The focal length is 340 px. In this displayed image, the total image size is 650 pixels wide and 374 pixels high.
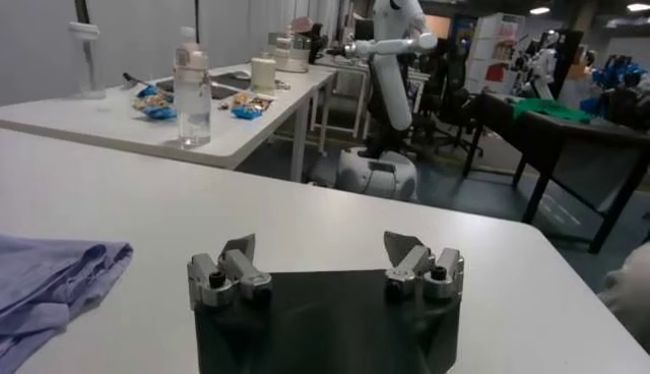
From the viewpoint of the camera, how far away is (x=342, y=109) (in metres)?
4.746

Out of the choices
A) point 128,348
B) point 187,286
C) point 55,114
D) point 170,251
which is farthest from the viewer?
point 55,114

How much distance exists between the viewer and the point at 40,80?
1615mm

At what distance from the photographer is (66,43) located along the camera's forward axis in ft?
5.623

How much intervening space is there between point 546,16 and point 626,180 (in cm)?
674.3

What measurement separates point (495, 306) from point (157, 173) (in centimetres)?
55.3

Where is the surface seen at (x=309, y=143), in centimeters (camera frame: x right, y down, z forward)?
(-19.8, -47.8, 343.7)

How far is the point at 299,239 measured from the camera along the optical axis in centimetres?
45.8

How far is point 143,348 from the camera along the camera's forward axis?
11.24 inches

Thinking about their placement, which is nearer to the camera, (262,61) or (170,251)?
(170,251)

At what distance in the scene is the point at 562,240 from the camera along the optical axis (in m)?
2.242

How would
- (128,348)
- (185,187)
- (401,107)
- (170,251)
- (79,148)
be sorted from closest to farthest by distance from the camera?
(128,348)
(170,251)
(185,187)
(79,148)
(401,107)

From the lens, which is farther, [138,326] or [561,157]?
[561,157]

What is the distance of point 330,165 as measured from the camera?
9.755 feet

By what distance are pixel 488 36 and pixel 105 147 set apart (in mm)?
4864

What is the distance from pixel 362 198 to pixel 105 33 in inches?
82.86

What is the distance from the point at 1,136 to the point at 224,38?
10.161ft

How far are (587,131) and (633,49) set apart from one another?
277.21 inches

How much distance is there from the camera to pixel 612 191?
79.64 inches

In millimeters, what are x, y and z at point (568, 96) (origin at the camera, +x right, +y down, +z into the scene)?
(5557, -2194, 7736)

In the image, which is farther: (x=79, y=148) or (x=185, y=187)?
(x=79, y=148)

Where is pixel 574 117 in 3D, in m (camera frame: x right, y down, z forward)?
(1.540, -0.459, 2.091)

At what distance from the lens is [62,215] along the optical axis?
0.438m
